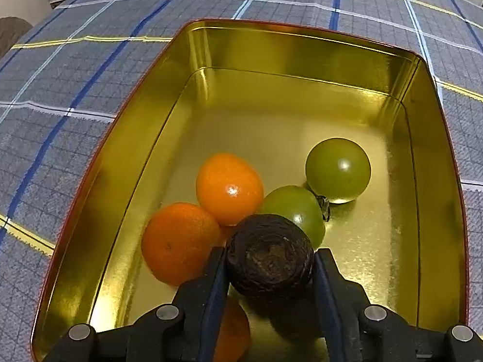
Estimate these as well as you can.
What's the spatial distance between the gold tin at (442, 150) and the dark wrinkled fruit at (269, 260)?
0.113 metres
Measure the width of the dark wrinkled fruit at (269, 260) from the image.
0.032 metres
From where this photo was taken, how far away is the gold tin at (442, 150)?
0.144 metres
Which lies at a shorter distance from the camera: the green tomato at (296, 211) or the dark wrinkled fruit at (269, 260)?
the dark wrinkled fruit
